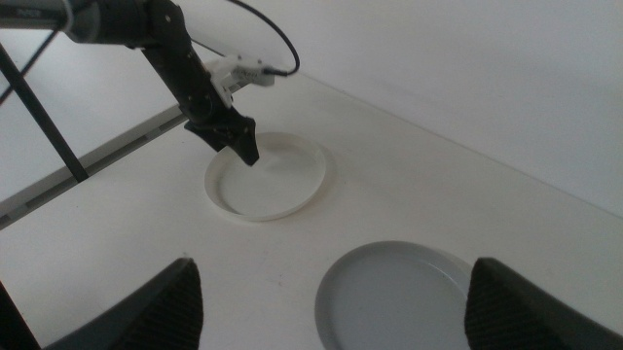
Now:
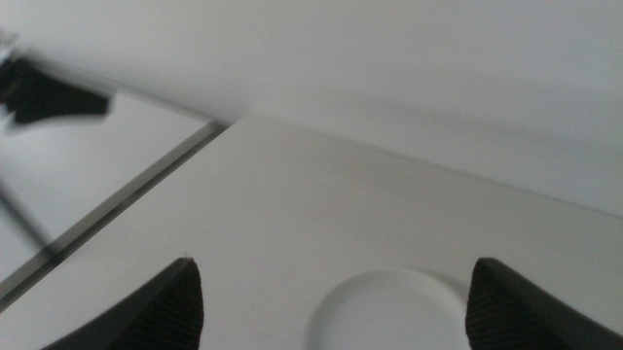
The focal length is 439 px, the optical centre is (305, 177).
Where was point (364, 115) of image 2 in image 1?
[402, 83]
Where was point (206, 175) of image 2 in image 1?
hidden
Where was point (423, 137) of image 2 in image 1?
[459, 115]
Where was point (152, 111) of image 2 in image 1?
hidden
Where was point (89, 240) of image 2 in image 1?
[112, 163]
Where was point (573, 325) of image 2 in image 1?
on the gripper
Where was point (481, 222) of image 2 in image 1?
[501, 208]
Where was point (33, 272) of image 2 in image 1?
[55, 185]
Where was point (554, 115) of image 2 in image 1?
[600, 112]
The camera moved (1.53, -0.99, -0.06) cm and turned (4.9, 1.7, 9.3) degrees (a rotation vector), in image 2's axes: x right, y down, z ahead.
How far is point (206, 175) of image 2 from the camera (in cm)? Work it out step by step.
Same point in image 1: hidden, so can't triangulate
Depth by eye ≈ 79.3 cm
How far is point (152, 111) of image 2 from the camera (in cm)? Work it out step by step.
Same point in image 1: hidden, so can't triangulate
Depth by eye ≈ 100.5 cm
